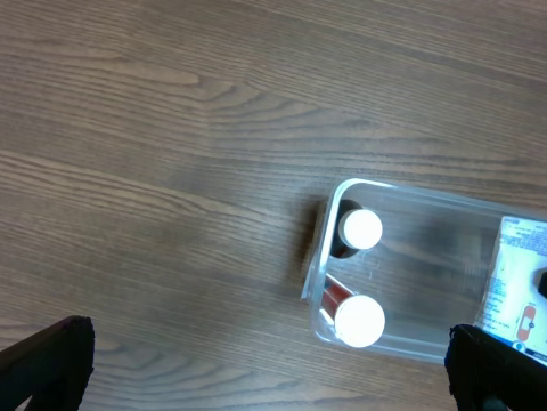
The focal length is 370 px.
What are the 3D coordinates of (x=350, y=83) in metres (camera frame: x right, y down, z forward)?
(0.083, -0.132, 0.402)

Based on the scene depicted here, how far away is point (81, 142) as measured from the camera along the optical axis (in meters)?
0.373

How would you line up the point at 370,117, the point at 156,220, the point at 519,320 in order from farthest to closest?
1. the point at 370,117
2. the point at 156,220
3. the point at 519,320

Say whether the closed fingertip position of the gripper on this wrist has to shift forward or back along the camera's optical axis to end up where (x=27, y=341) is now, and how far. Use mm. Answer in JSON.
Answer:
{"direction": "back", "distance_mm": 20}

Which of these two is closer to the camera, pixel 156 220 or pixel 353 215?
pixel 353 215

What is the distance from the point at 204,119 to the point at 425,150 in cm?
24.1

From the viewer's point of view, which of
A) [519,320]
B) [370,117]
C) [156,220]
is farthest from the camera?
[370,117]

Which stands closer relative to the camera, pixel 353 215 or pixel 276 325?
pixel 353 215

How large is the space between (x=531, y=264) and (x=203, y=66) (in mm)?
341

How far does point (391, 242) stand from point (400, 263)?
0.078 ft

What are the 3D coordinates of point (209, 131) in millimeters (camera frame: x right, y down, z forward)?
(-67, -77, 385)

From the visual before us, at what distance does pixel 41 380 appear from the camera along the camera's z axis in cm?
7.4

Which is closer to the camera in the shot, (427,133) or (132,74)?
(132,74)

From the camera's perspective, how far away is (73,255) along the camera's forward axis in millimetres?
366

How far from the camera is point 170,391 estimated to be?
14.42 inches

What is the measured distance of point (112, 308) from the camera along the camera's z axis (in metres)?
0.366

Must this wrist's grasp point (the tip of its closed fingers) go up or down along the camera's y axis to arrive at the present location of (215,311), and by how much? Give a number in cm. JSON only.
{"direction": "down", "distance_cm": 7.3}

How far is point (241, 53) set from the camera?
39.3cm

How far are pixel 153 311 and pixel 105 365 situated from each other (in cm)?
7.0

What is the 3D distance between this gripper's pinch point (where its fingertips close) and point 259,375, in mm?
313

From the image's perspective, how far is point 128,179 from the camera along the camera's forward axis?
375 mm

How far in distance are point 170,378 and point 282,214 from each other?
0.199 meters

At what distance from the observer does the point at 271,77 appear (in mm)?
395

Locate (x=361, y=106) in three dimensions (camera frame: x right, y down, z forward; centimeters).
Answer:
(9.5, -10.7, 40.2)

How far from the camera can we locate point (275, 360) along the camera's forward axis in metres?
0.378

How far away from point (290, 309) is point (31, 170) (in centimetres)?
29.7

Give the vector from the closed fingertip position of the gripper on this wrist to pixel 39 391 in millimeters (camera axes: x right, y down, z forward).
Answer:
(-46, 4, -20)
